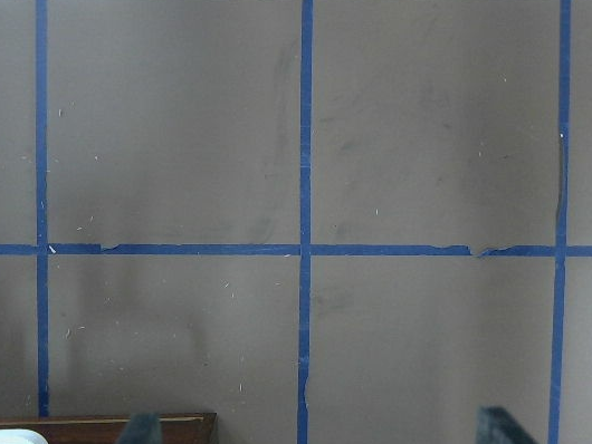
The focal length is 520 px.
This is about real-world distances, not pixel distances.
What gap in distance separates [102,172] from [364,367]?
0.304 metres

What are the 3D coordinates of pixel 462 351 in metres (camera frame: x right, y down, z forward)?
(0.157, 0.122, 0.491)

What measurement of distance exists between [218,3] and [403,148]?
215 mm

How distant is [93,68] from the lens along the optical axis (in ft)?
1.542

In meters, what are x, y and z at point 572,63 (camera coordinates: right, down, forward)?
(0.253, -0.146, 0.489)

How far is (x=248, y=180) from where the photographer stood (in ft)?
1.571

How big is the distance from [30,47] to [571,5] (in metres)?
0.495

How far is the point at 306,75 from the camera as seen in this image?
47.9cm

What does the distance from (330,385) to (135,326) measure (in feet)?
0.624

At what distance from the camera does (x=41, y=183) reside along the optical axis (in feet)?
1.542

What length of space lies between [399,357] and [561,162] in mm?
235

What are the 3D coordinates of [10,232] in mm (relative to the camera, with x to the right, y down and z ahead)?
(-264, 10, 469)

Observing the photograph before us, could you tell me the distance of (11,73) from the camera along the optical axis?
46.7cm

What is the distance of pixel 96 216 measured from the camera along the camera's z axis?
1.552ft

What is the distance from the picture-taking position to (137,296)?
47.6cm

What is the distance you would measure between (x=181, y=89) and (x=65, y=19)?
123mm

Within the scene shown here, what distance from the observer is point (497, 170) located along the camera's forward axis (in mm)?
489

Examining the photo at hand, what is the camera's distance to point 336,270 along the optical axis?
48.4 cm
